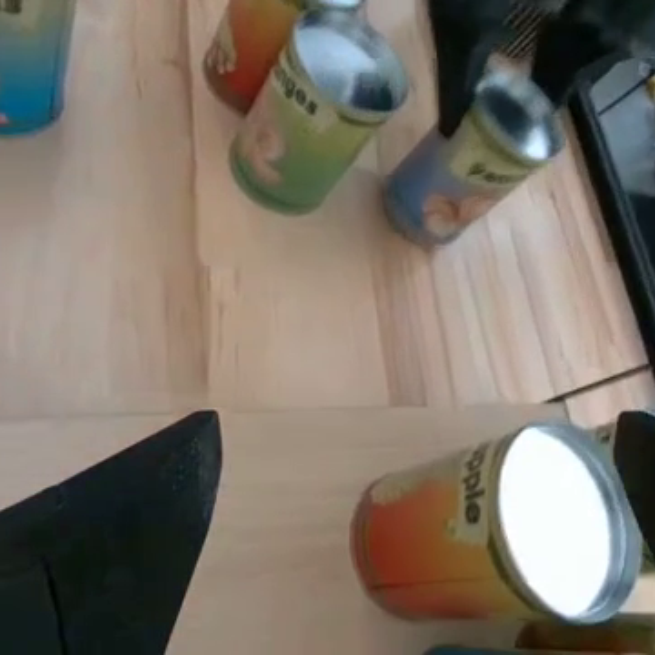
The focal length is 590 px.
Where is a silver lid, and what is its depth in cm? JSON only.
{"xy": [515, 115], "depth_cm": 35.2}
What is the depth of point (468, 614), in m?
0.22
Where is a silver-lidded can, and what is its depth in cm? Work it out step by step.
Pixel: (459, 171)
Edge pixels: (401, 232), (543, 94)
Apparent span = sqrt((543 - 401)**2 + (232 - 94)**2) = 198 px
Real span ~ 12.6 cm
Distance from the camera = focal length * real span / apparent span = 590 * 12.6 / 198 = 37.5 cm
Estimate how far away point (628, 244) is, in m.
0.54
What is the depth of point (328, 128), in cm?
30.2
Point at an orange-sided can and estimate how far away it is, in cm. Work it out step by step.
Pixel: (495, 535)
Edge pixels: (495, 441), (495, 617)
Apparent span = 617 - 441 = 176 px
Real span ~ 6.2 cm
Distance from the camera = focal length * real span / apparent span = 590 * 6.2 / 176 = 20.8 cm
